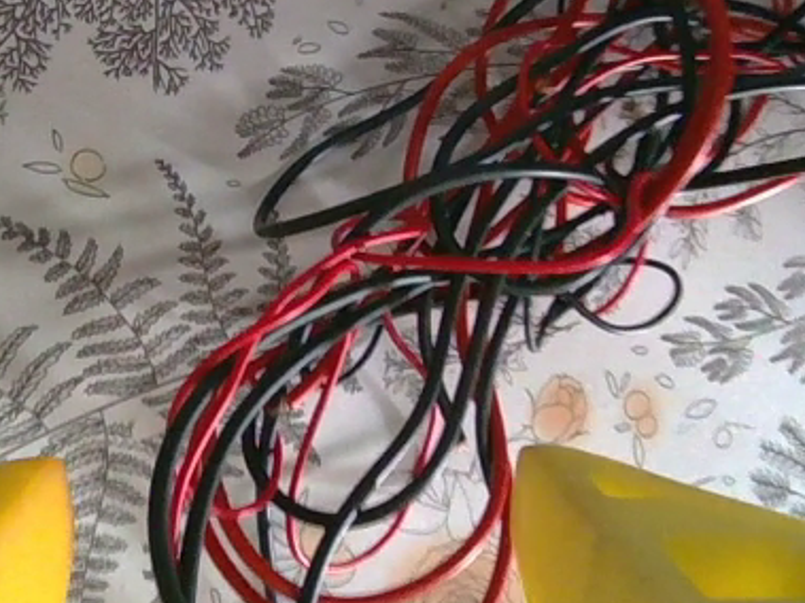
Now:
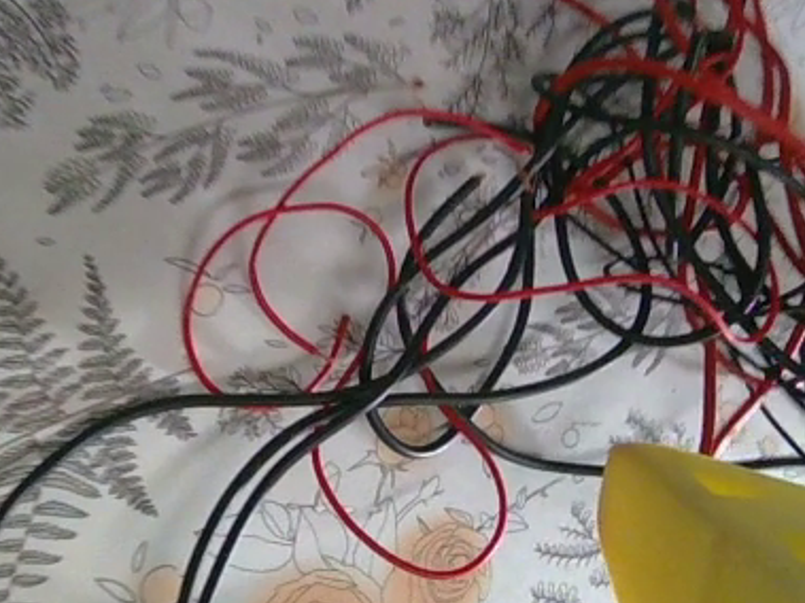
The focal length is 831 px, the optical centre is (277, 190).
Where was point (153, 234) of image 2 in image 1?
[333, 187]
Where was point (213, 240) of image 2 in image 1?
hidden
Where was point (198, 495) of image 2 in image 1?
[360, 449]
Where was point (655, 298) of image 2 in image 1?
out of view
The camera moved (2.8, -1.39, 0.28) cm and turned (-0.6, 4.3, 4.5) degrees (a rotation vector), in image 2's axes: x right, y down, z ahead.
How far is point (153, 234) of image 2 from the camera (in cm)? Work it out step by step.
Match in image 1: (333, 187)
Lens distortion: small
Without the rotation = (333, 187) rotated by (0.6, -4.3, -4.5) degrees = (270, 176)
Parallax in x = 270 - 153 = 117 px
Pixels from centre = 270 - 277 = -7 px
Depth = (focal length · move right - pixels from centre · move ahead) / parallax = (831 · 2.8 - (-7) · 0.28) / 117 = (2326.8 - (-1.96)) / 117 = 2328.76 / 117 = 19.9 cm
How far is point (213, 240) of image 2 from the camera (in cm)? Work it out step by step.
Match in image 1: hidden, so can't triangulate
Estimated depth ≈ 20.6 cm
